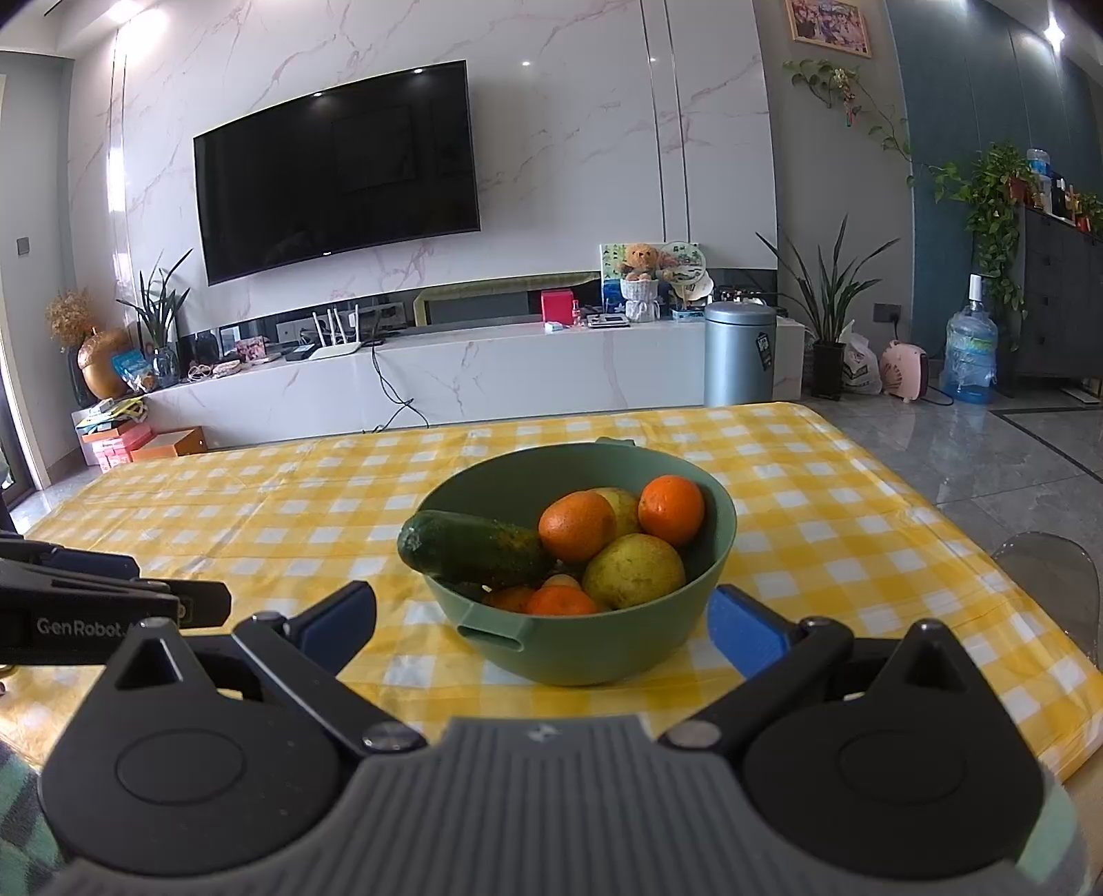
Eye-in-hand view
> I want to know how far the green bowl is from the camera. A rough figure will do.
236 millimeters.
> Would you say the dark green cucumber is wider than 49 millimeters? Answer yes or no.
No.
> In three-dimensional space, how far apart are the dark green cucumber seen at (446, 546) and the white marble media console seen at (518, 368)? A rough figure will do.
1658 millimeters.
